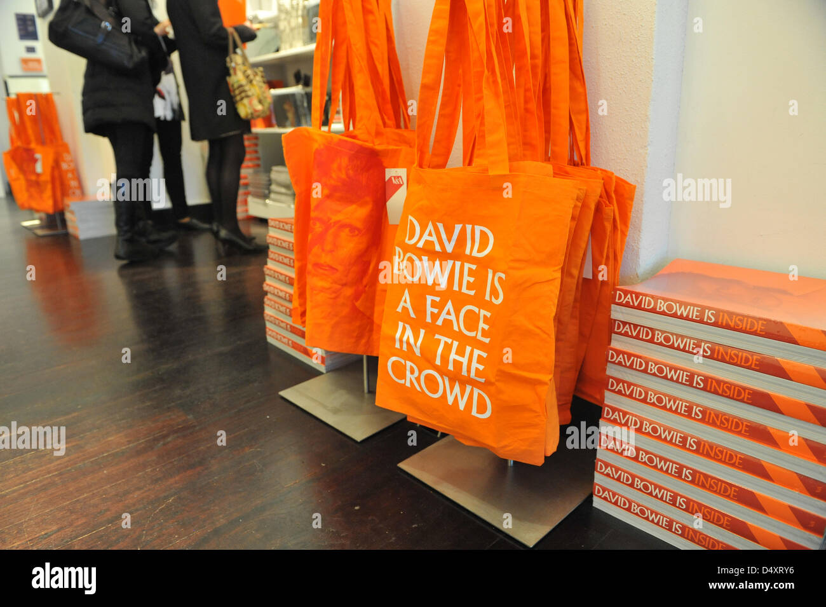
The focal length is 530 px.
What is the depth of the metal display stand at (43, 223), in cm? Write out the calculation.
Edge pixels: (21, 225), (66, 220)
Actual size ≈ 36.4 cm
Size in the image = √((66 − 21)² + (225 − 220)²) = 45 px
Distance from the camera = focal length × actual size / size in the image = 530 × 36.4 / 45 = 428.7 cm
